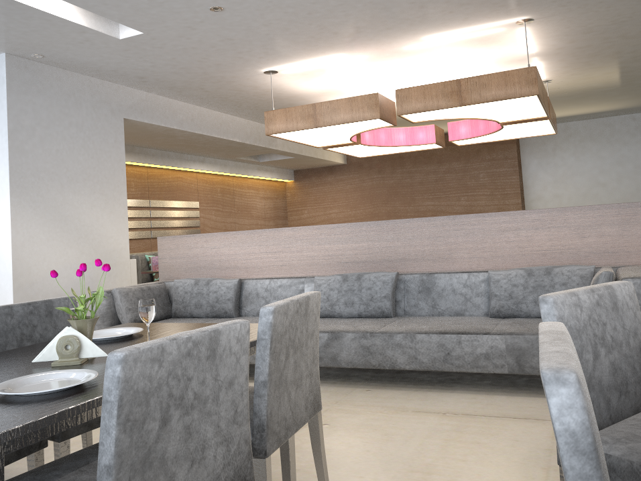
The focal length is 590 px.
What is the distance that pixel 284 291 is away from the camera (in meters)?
4.51

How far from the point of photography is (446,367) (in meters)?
3.37

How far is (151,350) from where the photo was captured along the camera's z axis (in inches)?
42.7

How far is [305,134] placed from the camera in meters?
5.67

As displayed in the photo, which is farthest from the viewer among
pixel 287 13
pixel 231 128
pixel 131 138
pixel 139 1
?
pixel 231 128

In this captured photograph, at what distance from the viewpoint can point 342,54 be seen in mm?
5121

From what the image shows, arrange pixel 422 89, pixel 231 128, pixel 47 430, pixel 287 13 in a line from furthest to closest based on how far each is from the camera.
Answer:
pixel 231 128 → pixel 422 89 → pixel 287 13 → pixel 47 430

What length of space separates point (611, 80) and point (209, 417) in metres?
7.02

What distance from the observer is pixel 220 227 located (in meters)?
9.29

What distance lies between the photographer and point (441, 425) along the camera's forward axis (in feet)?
9.43

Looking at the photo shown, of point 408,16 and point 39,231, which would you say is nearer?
point 408,16

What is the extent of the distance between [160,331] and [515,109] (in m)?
3.98

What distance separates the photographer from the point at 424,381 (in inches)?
146

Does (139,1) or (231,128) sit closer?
(139,1)

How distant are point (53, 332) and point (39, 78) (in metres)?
3.31

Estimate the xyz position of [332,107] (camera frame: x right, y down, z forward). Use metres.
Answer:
(0.11, -1.18, 5.21)

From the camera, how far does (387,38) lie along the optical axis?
15.6 feet

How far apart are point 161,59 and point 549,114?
12.0 feet

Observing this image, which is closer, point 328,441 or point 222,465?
point 222,465

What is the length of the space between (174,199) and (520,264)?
5.54m

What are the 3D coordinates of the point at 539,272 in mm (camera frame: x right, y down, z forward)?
(1345, 191, 3668)

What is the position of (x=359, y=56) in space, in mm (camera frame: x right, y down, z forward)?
(345, -1646, 5191)

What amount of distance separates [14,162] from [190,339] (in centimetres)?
407
